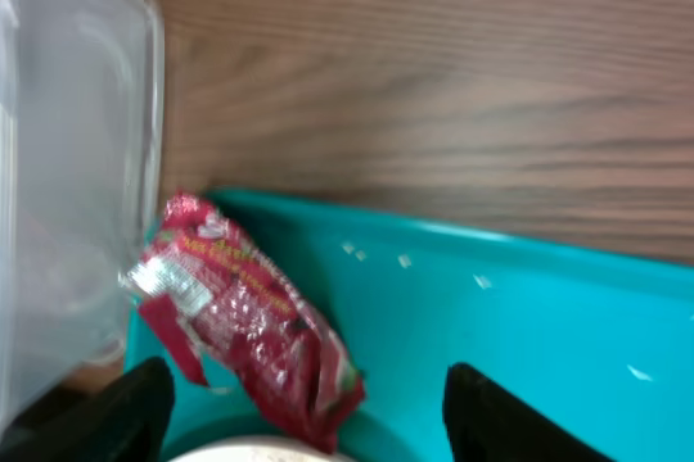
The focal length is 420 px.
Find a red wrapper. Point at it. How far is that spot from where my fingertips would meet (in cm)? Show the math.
Where the fingertips would meet: pixel (305, 379), depth ≈ 9.5 cm
Red wrapper: pixel (251, 315), depth ≈ 18.8 cm
Forward = object depth − fingertip depth = 18.8 − 9.5 = 9.3 cm
Right of the fingertips ≈ -2.5 cm
Down from the fingertips ≈ 0.4 cm
Distance = √(forward² + right² + down²) = √(9.3² + (-2.5)² + 0.4²) = 9.6 cm
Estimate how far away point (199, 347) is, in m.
0.193
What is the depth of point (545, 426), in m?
0.064
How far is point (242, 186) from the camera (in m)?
0.207
